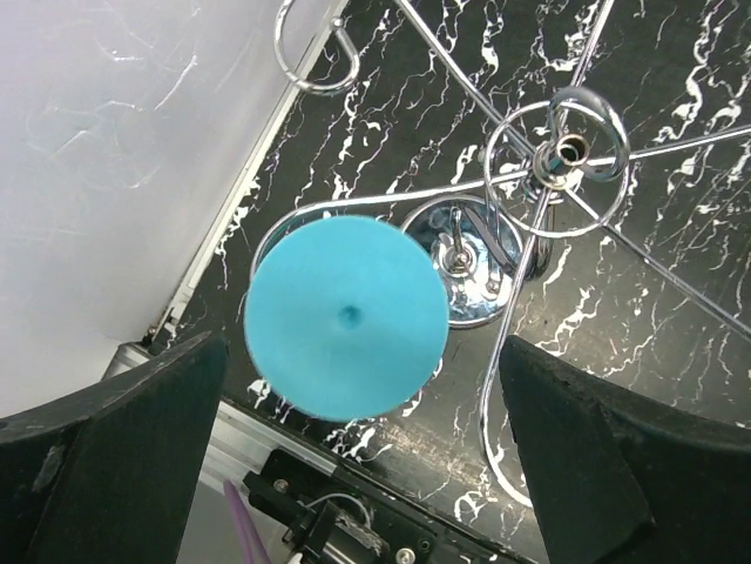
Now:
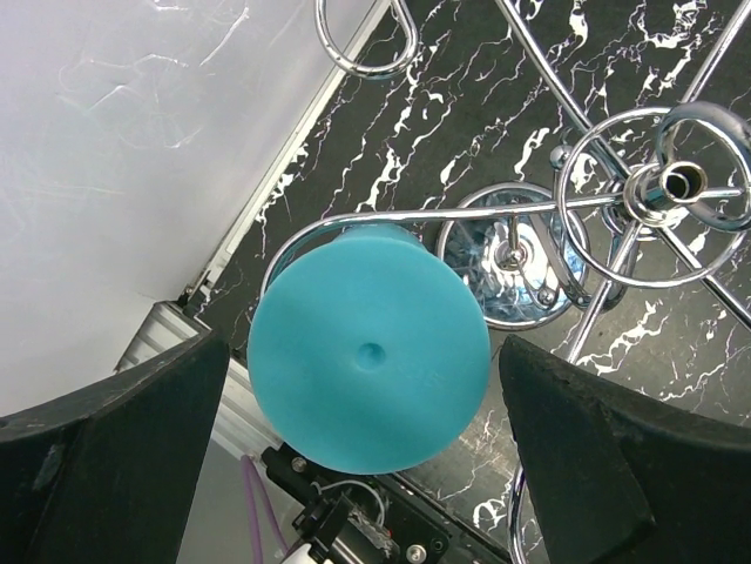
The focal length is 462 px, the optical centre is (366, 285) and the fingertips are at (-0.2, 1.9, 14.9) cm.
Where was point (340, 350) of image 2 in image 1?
[322, 316]
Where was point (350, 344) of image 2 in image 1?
[331, 310]
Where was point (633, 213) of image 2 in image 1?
[542, 180]
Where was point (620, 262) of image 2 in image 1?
[539, 221]
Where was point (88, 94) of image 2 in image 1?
[53, 140]
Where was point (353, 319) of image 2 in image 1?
[332, 287]
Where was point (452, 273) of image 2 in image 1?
[414, 245]
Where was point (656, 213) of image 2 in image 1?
[559, 177]
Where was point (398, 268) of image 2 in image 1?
[369, 244]
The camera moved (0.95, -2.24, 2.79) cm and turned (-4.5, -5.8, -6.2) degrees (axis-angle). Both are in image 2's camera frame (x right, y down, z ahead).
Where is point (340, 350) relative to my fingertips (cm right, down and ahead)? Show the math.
Match in image 1: (322, 316)
Lens distortion: small
With the camera's turn undone = (322, 316) rotated by (4.5, 5.8, 6.2) degrees = (368, 277)
Disparity in y = 277 − 350 = -73 px
Pixels from centre = 277 − 285 = -8 px
Depth = (focal length × move down − pixels from centre × move ahead) ÷ disparity = (462 × (-2.24) − (-8) × 2.79) ÷ (-73) = (-1034.88 − (-22.32)) ÷ (-73) = -1012.56 ÷ (-73) = 13.9 cm
Right of the camera = (x − centre x) × depth ÷ focal length = (340 − 366) × 13.9 ÷ 462 = -0.8 cm
Down from the camera = (y − centre y) × depth ÷ focal length = (350 − 285) × 13.9 ÷ 462 = 2.0 cm
From the fingertips = (right, down, depth) − fingertips = (-0.8, 2.0, 13.9) − (-0.2, 1.9, 14.9) = (-0.6, 0.1, -1.0) cm
Is that point where the fingertips would close? yes
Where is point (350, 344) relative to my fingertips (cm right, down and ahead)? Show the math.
Match in image 1: (331, 310)
Lens distortion: small
With the camera's turn undone = (331, 310) rotated by (4.5, 5.8, 6.2) degrees = (377, 272)
Disparity in y = 272 − 344 = -72 px
Pixels from centre = 272 − 285 = -13 px
Depth = (focal length × move down − pixels from centre × move ahead) ÷ disparity = (462 × (-2.24) − (-13) × 2.79) ÷ (-72) = (-1034.88 − (-36.27)) ÷ (-72) = -998.61 ÷ (-72) = 13.9 cm
Right of the camera = (x − centre x) × depth ÷ focal length = (350 − 366) × 13.9 ÷ 462 = -0.5 cm
Down from the camera = (y − centre y) × depth ÷ focal length = (344 − 285) × 13.9 ÷ 462 = 1.8 cm
From the fingertips = (right, down, depth) − fingertips = (-0.5, 1.8, 13.9) − (-0.2, 1.9, 14.9) = (-0.3, -0.1, -1.0) cm
Is that point where the fingertips would close? yes
